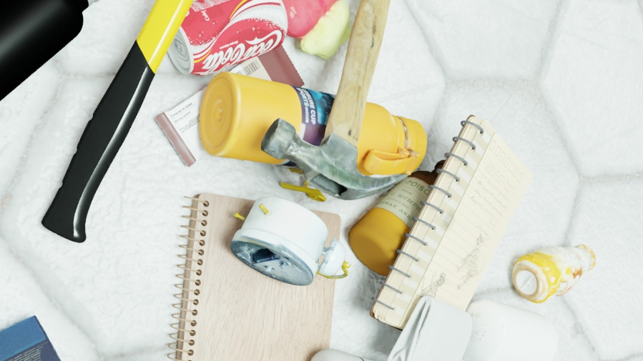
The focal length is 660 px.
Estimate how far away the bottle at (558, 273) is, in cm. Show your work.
Edge pixels: (513, 287), (595, 254)
Actual size across the line of sight ~ 10.9 cm
Apparent size = sqrt((595 - 513)**2 + (287 - 254)**2) = 88 px
Depth = focal length * actual size / apparent size = 660 * 10.9 / 88 = 81.8 cm
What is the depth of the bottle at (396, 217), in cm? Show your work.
Edge pixels: (442, 160), (383, 276)
Actual size across the line of sight ~ 14.2 cm
Apparent size = sqrt((442 - 383)**2 + (276 - 160)**2) = 130 px
Depth = focal length * actual size / apparent size = 660 * 14.2 / 130 = 72.1 cm
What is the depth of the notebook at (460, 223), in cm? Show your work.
Edge pixels: (493, 127), (393, 326)
Actual size across the line of sight ~ 23.6 cm
Apparent size = sqrt((493 - 393)**2 + (326 - 127)**2) = 223 px
Depth = focal length * actual size / apparent size = 660 * 23.6 / 223 = 69.8 cm
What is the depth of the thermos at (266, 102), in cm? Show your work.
Edge pixels: (199, 108), (425, 153)
Actual size across the line of sight ~ 22.6 cm
Apparent size = sqrt((425 - 199)**2 + (153 - 108)**2) = 230 px
Depth = focal length * actual size / apparent size = 660 * 22.6 / 230 = 64.9 cm
